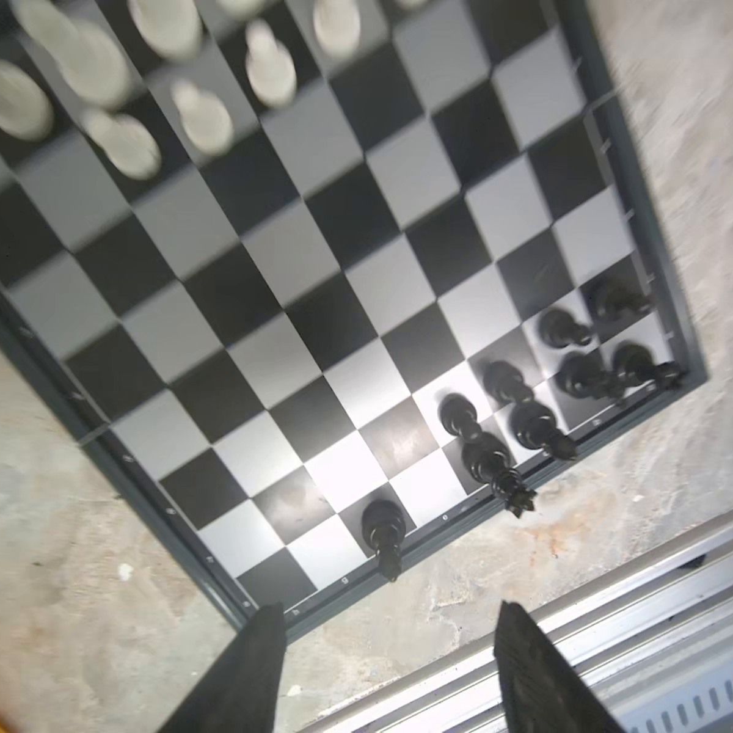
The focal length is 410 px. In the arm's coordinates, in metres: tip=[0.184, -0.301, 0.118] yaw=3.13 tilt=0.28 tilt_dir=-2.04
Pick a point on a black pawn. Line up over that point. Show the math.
Black pawn: at (384, 528)
Going straight down, the gripper lands at: (361, 465)
Gap right in the picture: about 0.009 m
Gap up in the picture: about -0.026 m
Picture right, in the arm's axes = (cos(yaw), sin(yaw)) = (cos(3.13), sin(3.13)) = (-1.000, 0.012)
Picture up, in the arm's axes = (-sin(yaw), cos(yaw)) = (-0.012, -1.000)
Move = gap right * picture right + gap up * picture up = 0.009 * (-1.000, 0.012) + (-0.026) * (-0.012, -1.000) = (-0.009, 0.026) m
New position = tip + move = (0.184, -0.301) + (-0.009, 0.026) = (0.175, -0.275) m
Distance to move = sqrt((-0.009)^2 + 0.026^2) = 0.028 m
Already lined up (within 0.02 m)? 0.028 >= 0.02, so no
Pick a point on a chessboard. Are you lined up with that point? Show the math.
Chessboard: at (246, 314)
Going straight down, the gripper lands at: (361, 465)
Gap right in the picture: about -0.045 m
Gap up in the picture: about 0.061 m
Picture right, in the arm's axes = (cos(yaw), sin(yaw)) = (cos(3.13), sin(3.13)) = (-1.000, 0.012)
Picture up, in the arm's axes = (-sin(yaw), cos(yaw)) = (-0.012, -1.000)
Move = gap right * picture right + gap up * picture up = -0.045 * (-1.000, 0.012) + 0.061 * (-0.012, -1.000) = (0.044, -0.062) m
New position = tip + move = (0.184, -0.301) + (0.044, -0.062) = (0.228, -0.363) m
Distance to move = sqrt(0.044^2 + (-0.062)^2) = 0.076 m
Lined up (within 0.02 m)? 0.076 >= 0.02, so no
